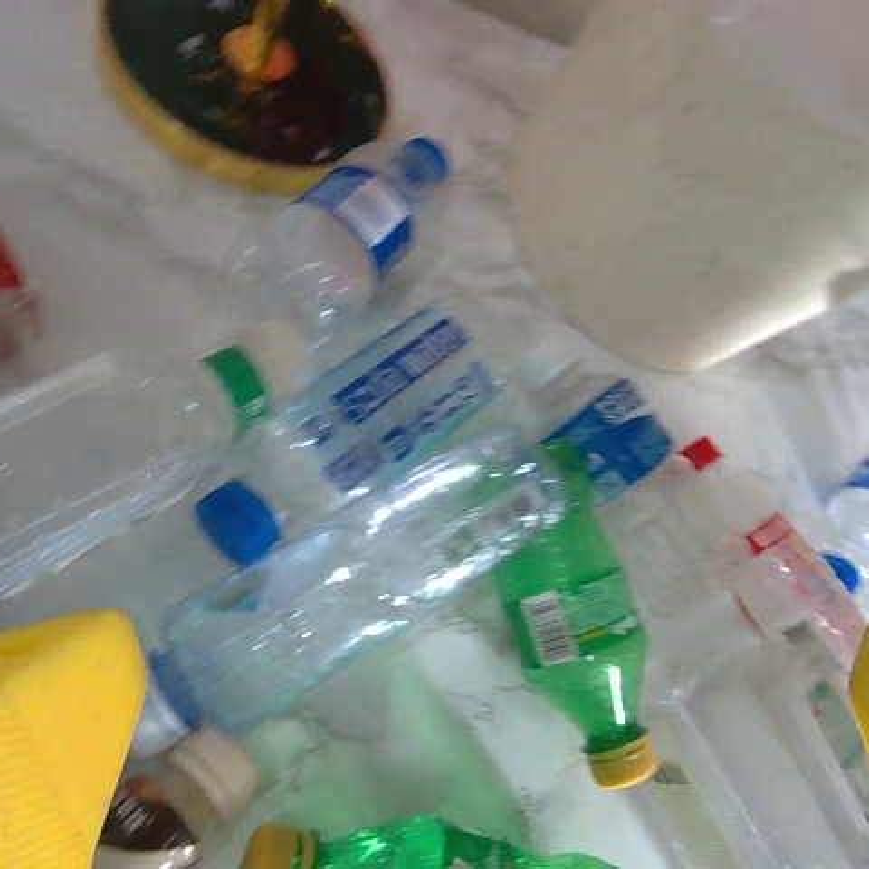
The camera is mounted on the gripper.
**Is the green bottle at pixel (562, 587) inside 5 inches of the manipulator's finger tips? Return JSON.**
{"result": false}

